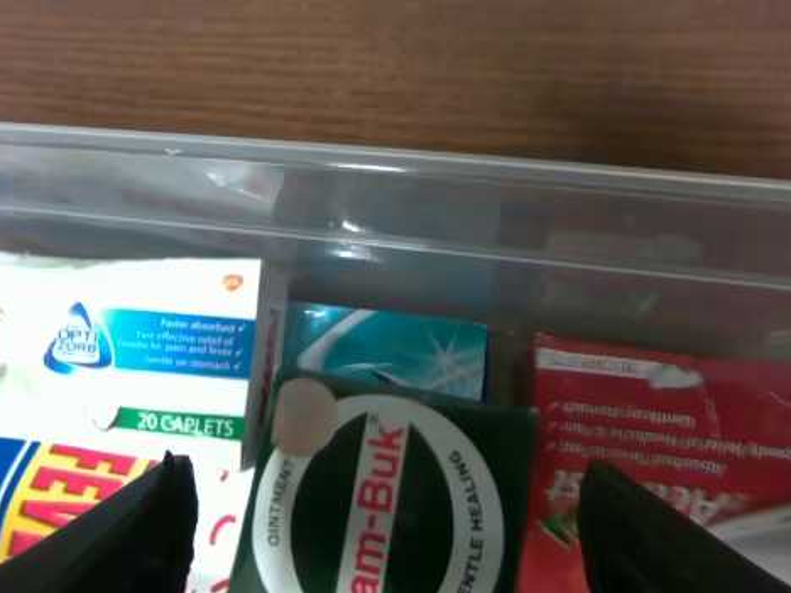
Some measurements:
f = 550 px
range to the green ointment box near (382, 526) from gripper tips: 2.6 cm.
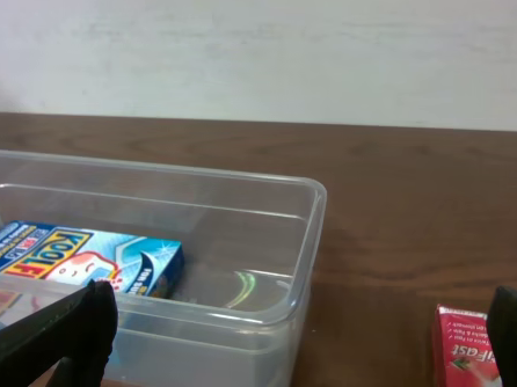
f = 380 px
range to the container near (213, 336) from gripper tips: 11.5 cm.
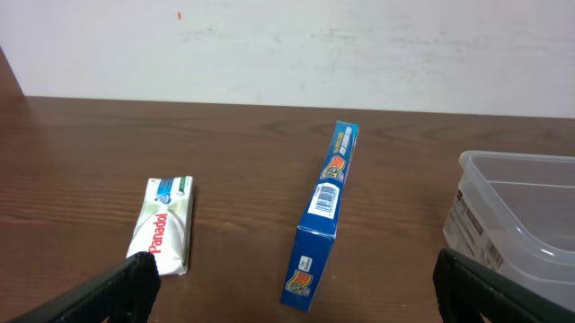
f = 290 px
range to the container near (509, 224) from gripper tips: 19.9 cm.
